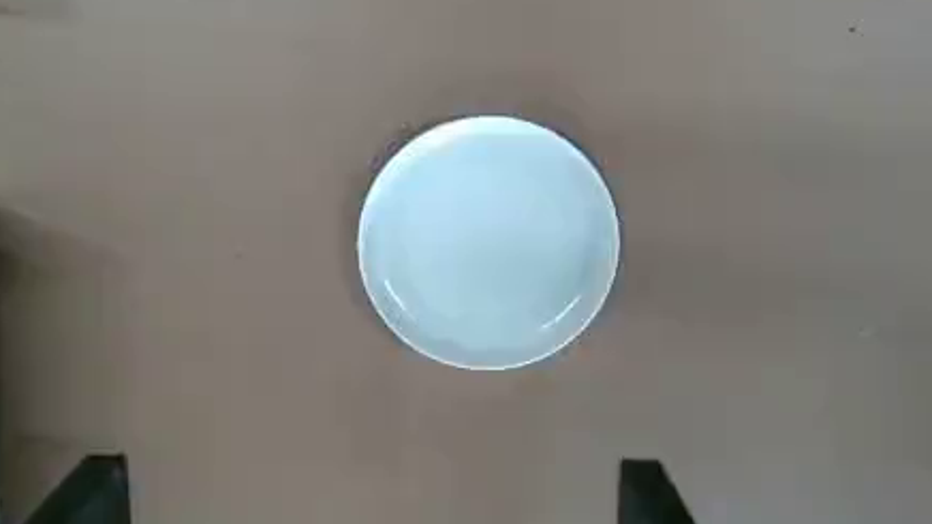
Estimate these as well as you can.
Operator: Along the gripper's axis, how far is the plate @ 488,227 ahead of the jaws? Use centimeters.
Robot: 44.0 cm
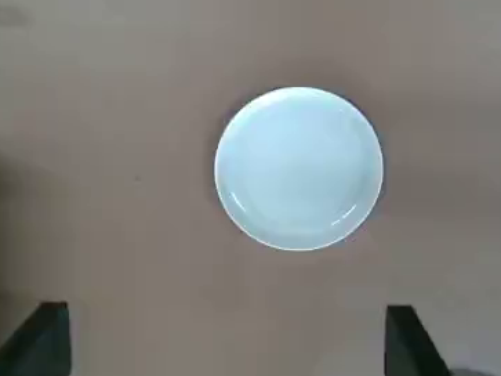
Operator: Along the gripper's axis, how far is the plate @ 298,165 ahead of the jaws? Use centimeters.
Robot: 44.1 cm
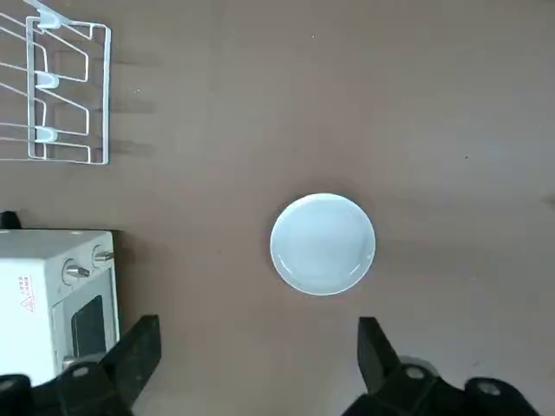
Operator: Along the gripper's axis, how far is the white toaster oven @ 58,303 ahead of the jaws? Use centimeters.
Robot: 26.6 cm
